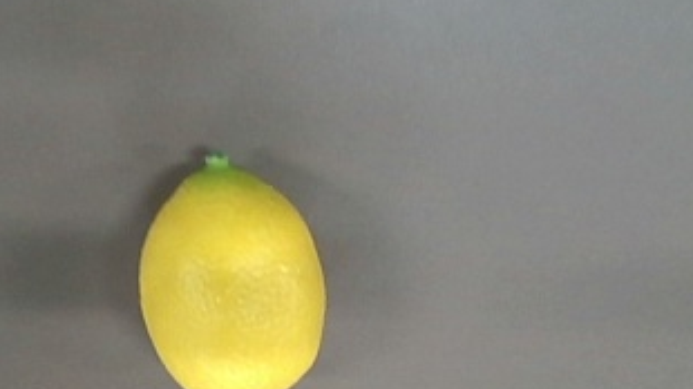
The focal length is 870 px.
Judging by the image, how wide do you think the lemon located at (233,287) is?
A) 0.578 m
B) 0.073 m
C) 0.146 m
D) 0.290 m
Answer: B
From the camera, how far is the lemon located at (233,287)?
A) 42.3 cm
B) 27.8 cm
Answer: B
